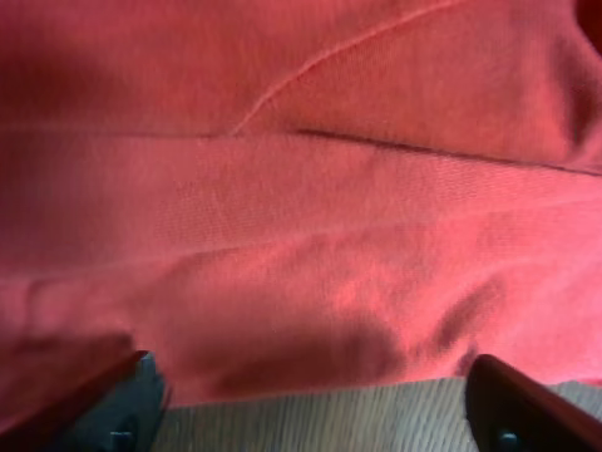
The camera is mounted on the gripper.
### What distance along the pointing axis separates the jaws from the red fabric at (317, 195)?
1.7 centimeters

### Along the tool's up/down axis, how far is the red fabric from the gripper's pointing line?
3.8 centimeters up

